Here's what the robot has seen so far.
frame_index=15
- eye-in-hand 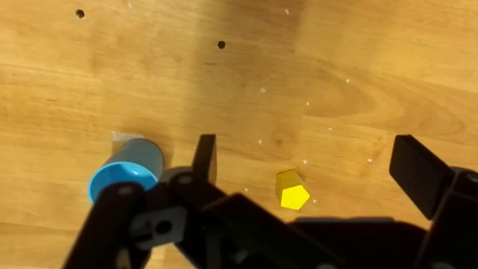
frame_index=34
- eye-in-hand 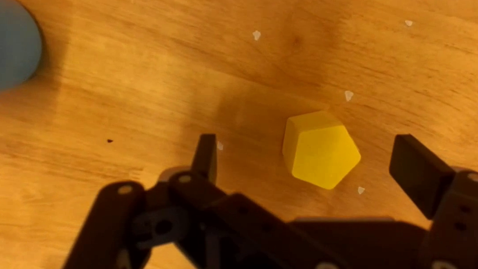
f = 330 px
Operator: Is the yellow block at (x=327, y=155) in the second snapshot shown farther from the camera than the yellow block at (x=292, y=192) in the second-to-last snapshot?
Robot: no
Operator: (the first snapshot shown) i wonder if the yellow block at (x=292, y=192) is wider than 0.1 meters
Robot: no
